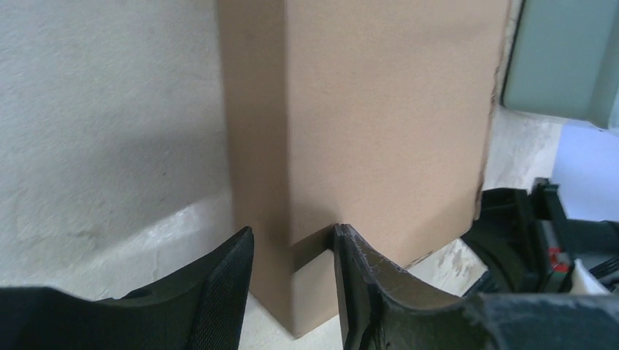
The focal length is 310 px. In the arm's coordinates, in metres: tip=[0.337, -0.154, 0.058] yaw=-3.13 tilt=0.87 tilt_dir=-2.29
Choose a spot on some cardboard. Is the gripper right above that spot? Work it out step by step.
Cardboard: at (360, 76)
Going straight down, the gripper lands at: (297, 229)
Gap right in the image ≈ 0.023 m
Gap up in the image ≈ 0.070 m
Image right, in the arm's axes = (cos(yaw), sin(yaw)) = (cos(-3.13), sin(-3.13)) = (-1.000, -0.012)
Image up, in the arm's axes = (-sin(yaw), cos(yaw)) = (0.012, -1.000)
Move = gap right × image right + gap up × image up = 0.023 × (-1.000, -0.012) + 0.070 × (0.012, -1.000) = (-0.022, -0.070) m
Goal = tip + move = (0.337, -0.154) + (-0.022, -0.070) = (0.315, -0.224) m
Length of the move = √((-0.022)² + (-0.070)²) = 0.073 m
Lined up (within 0.02 m)? 0.073 ≥ 0.02, so no
